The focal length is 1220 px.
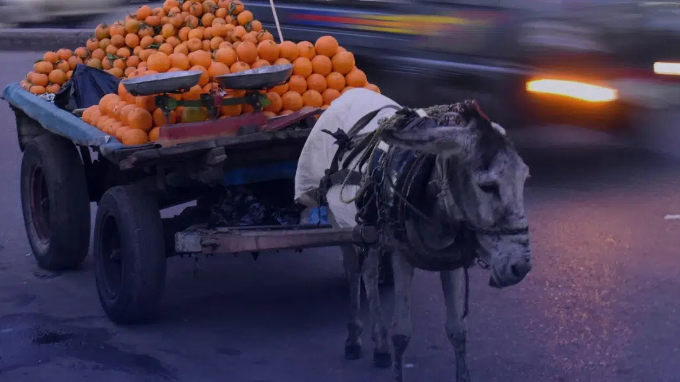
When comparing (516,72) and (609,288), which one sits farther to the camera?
(516,72)

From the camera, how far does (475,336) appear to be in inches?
225

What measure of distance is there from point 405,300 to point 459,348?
0.28m

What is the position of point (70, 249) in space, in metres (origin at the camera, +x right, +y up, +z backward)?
(-1.51, -0.33, -6.82)

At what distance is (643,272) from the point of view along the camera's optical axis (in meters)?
6.56

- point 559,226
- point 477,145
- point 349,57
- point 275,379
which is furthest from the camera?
point 559,226

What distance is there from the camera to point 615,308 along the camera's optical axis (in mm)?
6018

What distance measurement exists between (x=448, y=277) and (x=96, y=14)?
47.8 feet

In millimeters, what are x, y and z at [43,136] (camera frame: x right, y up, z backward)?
(-1680, 307, -6871)

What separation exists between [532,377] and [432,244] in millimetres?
974

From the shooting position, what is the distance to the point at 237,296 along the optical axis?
21.4 feet

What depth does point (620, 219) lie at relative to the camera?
25.0ft

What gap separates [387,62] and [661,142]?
7.82 feet

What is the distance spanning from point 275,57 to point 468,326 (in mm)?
1770

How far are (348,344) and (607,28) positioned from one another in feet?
12.1

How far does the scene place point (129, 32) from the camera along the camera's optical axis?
7233mm

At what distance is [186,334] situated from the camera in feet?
19.3

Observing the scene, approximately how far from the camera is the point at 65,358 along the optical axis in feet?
18.4

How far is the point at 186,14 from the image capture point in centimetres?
721

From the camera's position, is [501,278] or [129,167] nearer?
[501,278]

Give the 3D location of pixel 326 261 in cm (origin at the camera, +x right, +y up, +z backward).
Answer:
(-8, -41, -713)

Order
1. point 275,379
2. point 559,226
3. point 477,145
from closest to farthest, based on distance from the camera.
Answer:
1. point 477,145
2. point 275,379
3. point 559,226
